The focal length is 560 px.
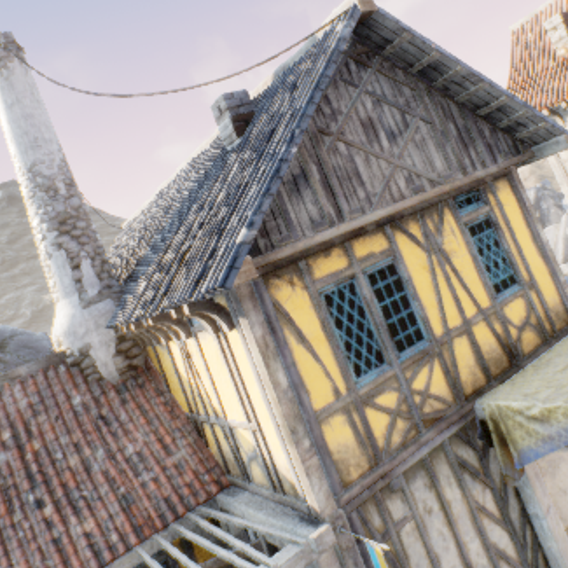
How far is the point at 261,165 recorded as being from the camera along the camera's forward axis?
703cm

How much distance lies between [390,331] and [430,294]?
95 cm

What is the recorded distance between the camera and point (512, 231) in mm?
9346

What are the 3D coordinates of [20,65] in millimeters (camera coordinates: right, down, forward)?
(-5322, -4419, 10602)

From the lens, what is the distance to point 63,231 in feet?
34.4

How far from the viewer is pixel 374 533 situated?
7.27 meters

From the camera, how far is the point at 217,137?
1162 centimetres

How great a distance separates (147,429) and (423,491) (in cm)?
456

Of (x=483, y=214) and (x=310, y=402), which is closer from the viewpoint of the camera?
(x=310, y=402)

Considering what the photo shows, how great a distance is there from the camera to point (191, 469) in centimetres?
934

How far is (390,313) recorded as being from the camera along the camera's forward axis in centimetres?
789

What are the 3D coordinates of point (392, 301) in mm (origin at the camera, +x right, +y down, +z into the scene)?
(1498, 179, 7933)

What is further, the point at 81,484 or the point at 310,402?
the point at 81,484

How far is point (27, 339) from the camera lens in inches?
719

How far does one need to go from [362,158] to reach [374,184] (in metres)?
0.41

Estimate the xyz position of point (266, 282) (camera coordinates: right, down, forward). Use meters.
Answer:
(-0.22, -0.07, 7.02)

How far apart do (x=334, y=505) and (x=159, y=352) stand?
4.44m

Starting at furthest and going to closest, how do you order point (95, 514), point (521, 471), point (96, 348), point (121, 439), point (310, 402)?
point (96, 348)
point (121, 439)
point (95, 514)
point (521, 471)
point (310, 402)

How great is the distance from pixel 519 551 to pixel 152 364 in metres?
6.49

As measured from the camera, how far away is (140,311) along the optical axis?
8.33 metres

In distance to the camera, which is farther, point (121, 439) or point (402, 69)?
point (121, 439)

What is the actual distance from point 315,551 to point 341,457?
1.02 metres

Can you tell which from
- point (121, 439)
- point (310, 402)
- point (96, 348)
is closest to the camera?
point (310, 402)
